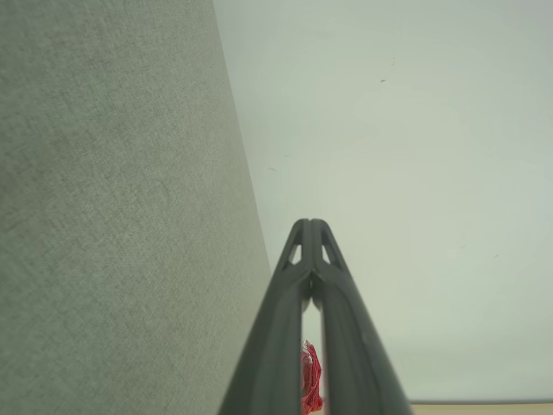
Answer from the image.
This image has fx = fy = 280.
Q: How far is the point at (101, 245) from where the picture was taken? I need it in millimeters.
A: 159 mm.
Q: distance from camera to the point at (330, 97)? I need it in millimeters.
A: 544 mm.
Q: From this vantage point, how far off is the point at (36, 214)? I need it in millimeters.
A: 126 mm.
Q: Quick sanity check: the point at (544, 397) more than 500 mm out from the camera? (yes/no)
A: Yes.
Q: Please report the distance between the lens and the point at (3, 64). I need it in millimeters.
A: 110 mm.
